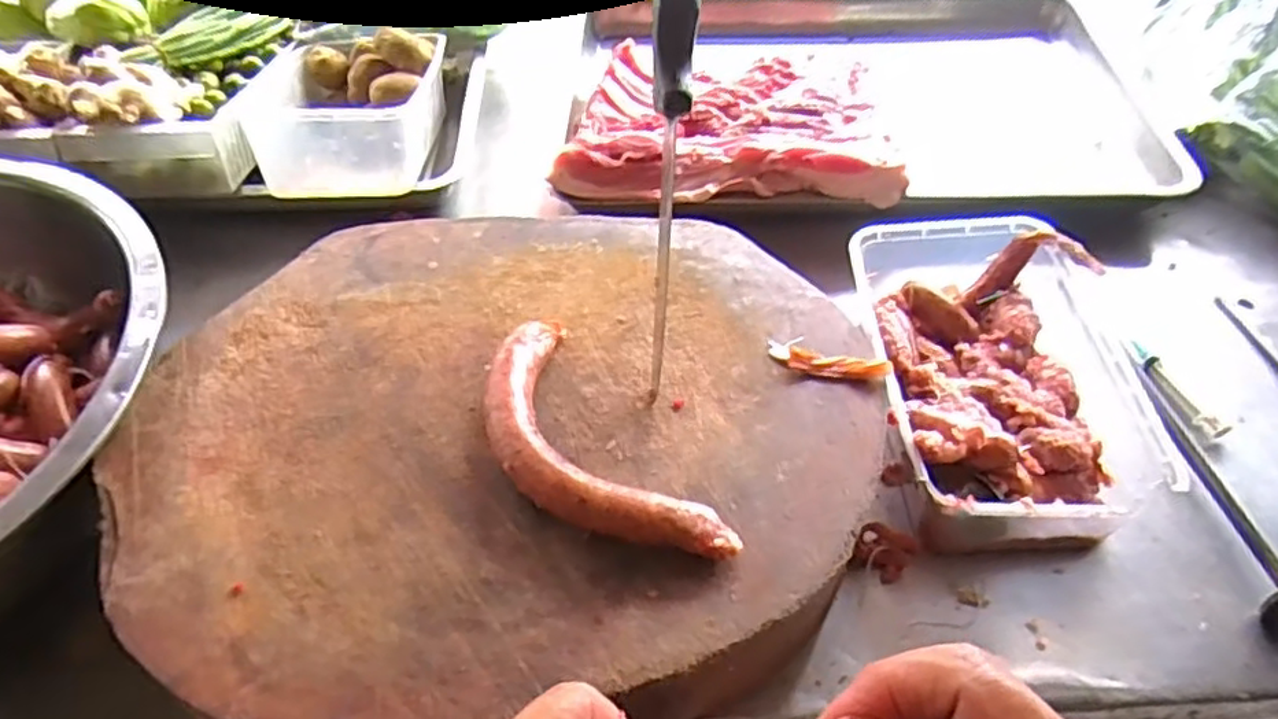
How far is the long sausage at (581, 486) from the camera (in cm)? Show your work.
Endpoints: (518, 325), (719, 560)
Real size ≈ 18.0 cm
Size in the image = √((719 − 518)² + (560 − 325)²) = 309 px
Focal length ≈ 800 px
Distance from the camera = focal length × real size / size in the image = 800 × 18.0 / 309 = 46.6 cm
